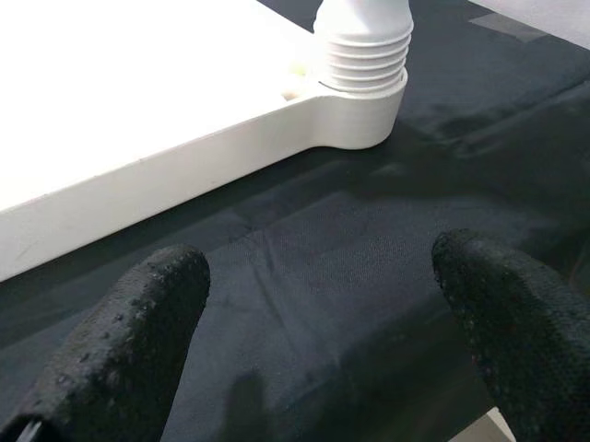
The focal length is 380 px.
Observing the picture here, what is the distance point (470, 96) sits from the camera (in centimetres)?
28.4

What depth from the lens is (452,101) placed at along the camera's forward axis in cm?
28.2

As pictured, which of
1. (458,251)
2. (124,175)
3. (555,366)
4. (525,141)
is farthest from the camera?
(525,141)

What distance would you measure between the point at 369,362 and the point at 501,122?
0.659 feet

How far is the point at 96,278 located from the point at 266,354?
9.6 cm

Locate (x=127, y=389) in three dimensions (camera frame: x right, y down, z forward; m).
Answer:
(-0.028, 0.028, 0.060)

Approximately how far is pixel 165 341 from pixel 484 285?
67mm

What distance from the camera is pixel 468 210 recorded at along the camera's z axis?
0.210 metres

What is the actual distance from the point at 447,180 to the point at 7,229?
23.0 centimetres

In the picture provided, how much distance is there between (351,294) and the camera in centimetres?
17.6

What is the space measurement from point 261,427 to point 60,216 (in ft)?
0.430

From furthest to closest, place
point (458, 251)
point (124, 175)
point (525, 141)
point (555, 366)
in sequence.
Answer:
point (525, 141) > point (124, 175) > point (458, 251) > point (555, 366)

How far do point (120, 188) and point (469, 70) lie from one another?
0.282m

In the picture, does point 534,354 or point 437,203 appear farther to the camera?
point 437,203

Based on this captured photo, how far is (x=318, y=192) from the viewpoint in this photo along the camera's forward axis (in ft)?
0.721

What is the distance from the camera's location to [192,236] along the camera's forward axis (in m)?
0.202

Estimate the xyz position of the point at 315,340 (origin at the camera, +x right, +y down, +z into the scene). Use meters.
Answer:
(0.007, 0.052, 0.162)

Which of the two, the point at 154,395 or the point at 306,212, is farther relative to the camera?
the point at 306,212

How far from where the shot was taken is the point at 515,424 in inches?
2.76

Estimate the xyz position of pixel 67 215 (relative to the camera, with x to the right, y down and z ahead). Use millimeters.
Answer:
(-110, -2, 176)

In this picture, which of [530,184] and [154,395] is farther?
[530,184]

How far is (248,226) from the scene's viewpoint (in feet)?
0.672

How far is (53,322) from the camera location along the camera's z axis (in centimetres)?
17.2
